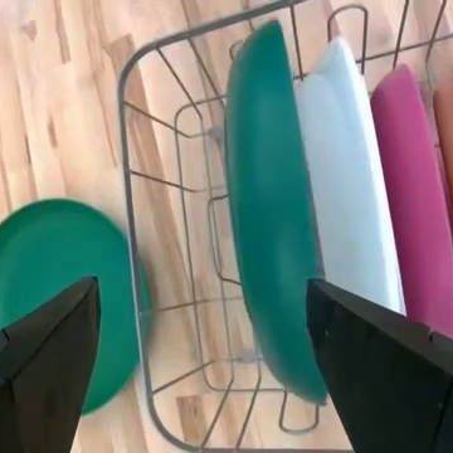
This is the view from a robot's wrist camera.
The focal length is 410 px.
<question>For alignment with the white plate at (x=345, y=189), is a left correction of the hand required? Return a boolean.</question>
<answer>false</answer>
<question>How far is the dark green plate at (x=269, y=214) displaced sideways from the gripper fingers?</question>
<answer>right 3.2 centimetres</answer>
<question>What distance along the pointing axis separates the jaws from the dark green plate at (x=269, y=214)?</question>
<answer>6.3 centimetres</answer>
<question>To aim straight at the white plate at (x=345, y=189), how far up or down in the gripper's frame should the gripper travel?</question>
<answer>up 1.0 centimetres</answer>
